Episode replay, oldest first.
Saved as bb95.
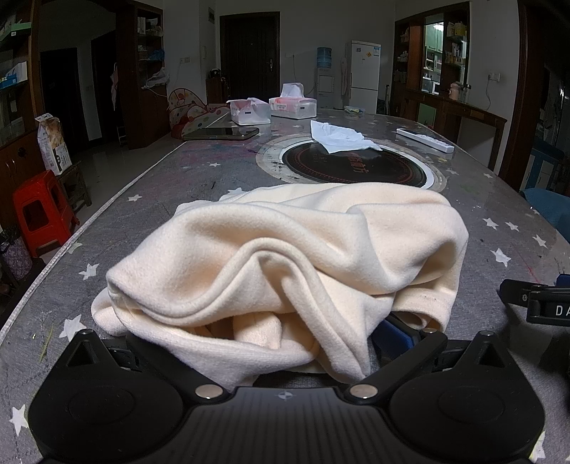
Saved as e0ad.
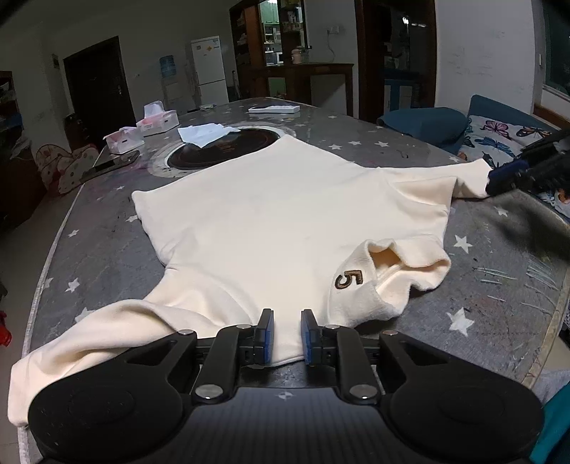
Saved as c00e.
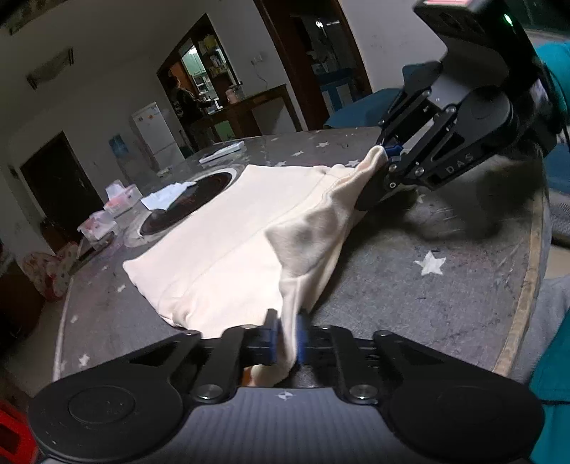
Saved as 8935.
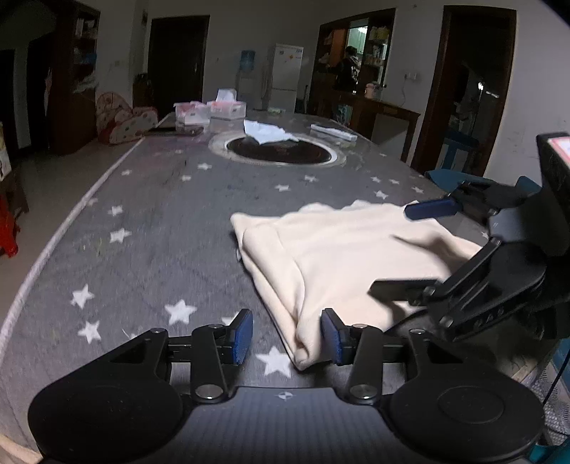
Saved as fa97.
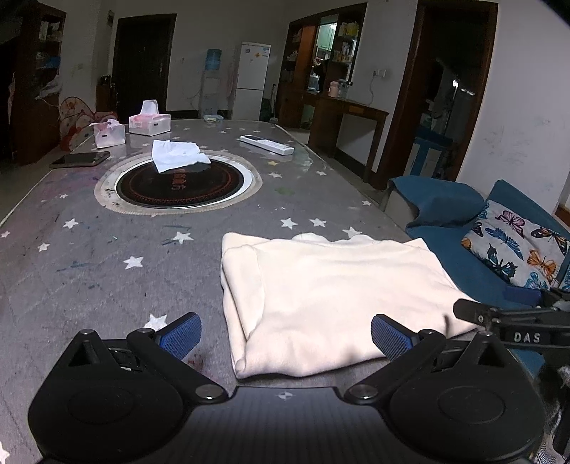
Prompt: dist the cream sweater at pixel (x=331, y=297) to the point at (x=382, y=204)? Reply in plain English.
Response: Close to 119.7cm.

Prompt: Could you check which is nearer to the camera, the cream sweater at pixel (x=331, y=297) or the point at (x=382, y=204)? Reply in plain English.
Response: The cream sweater at pixel (x=331, y=297), it seems.

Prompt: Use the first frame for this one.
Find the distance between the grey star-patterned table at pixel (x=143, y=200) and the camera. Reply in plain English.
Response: The grey star-patterned table at pixel (x=143, y=200) sits about 29.4cm away.

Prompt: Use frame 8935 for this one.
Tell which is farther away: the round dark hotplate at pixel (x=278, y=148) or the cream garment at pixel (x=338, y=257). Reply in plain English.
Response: I think the round dark hotplate.

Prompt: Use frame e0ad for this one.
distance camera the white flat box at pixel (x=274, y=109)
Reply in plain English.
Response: Approximately 68.5cm.

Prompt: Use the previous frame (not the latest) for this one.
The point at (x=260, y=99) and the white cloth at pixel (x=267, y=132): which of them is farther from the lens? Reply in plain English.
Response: The point at (x=260, y=99), by depth.

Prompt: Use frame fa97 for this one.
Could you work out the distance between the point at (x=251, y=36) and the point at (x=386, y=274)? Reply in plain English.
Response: About 495.9cm, straight-line.

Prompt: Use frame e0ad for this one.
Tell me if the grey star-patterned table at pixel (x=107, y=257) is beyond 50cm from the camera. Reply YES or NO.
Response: NO

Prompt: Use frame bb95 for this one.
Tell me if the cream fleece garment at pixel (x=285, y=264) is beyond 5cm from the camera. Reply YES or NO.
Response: YES

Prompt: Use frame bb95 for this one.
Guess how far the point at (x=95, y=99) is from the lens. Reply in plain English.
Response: It's 297.1cm away.

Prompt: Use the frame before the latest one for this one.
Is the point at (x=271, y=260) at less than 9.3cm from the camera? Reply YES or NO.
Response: NO

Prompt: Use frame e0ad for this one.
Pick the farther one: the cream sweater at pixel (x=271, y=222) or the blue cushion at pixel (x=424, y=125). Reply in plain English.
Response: The blue cushion is further away.

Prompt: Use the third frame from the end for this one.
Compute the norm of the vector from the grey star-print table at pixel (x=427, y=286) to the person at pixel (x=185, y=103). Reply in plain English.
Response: It comes to 489.6cm.

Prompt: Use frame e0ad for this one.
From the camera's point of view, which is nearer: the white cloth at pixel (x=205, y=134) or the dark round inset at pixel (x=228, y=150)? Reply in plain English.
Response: The dark round inset is closest.

